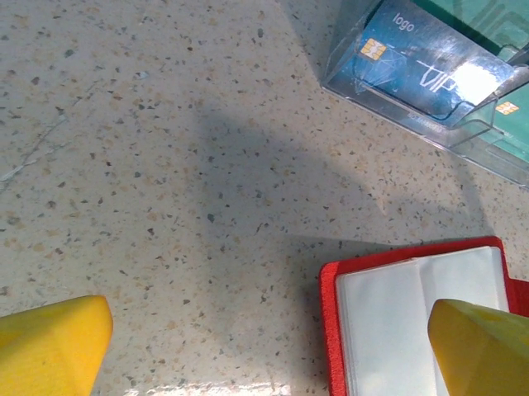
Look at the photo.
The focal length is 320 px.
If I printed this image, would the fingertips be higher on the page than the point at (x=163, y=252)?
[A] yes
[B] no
[B] no
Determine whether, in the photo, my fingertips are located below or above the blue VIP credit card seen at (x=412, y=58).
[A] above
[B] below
[B] below
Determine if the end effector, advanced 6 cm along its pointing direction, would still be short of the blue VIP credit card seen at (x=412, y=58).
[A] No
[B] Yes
[B] Yes
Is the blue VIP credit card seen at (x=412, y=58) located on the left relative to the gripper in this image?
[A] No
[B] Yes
[A] No
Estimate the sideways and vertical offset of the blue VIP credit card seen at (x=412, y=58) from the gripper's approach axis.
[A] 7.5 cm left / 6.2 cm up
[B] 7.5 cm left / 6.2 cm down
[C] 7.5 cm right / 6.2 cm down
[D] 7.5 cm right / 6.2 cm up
[D] 7.5 cm right / 6.2 cm up
